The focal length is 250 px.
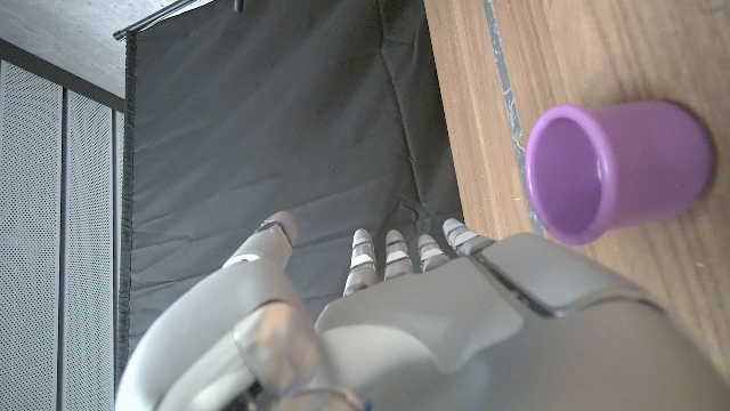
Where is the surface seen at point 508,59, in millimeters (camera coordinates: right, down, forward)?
(139, -131, 237)

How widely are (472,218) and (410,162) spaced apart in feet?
0.565

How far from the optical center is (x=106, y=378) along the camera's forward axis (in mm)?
1095

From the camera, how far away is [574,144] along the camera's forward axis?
0.133 meters

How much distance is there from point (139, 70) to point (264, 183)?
1.868ft

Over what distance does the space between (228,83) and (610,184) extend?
0.801 m

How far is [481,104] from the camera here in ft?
1.038

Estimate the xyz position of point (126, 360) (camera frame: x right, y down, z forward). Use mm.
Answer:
(-571, 332, 621)

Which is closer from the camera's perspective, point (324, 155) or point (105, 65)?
point (324, 155)

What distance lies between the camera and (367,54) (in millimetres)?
602

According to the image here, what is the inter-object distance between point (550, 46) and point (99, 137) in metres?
1.800

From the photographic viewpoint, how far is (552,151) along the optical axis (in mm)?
139

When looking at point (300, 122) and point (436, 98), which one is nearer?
point (436, 98)

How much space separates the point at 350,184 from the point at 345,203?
42mm

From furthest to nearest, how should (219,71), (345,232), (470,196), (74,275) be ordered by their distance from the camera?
1. (74,275)
2. (219,71)
3. (345,232)
4. (470,196)

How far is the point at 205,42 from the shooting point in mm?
726

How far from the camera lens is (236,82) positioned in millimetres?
678

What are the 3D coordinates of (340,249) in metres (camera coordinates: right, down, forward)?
(-0.041, 0.073, 0.542)

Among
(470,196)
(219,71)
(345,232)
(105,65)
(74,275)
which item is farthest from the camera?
(105,65)

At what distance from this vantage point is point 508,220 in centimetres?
29.3

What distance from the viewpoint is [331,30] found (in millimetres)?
635

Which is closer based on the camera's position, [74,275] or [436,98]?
[436,98]

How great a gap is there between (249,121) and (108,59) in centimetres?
107.6
